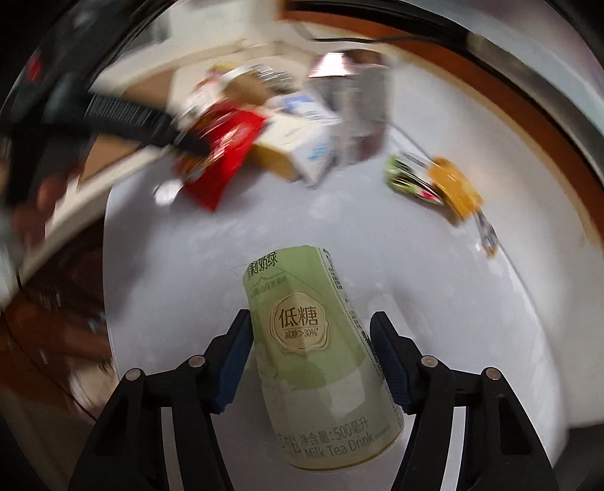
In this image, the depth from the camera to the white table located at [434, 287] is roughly 16.5 centimetres.
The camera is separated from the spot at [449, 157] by 21.6 centimetres.
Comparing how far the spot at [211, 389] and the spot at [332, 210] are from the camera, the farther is the spot at [332, 210].
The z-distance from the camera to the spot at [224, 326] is 14.6 centimetres.
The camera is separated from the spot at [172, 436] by 10.6 centimetres.
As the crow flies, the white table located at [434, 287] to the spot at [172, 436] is 22.7 centimetres.
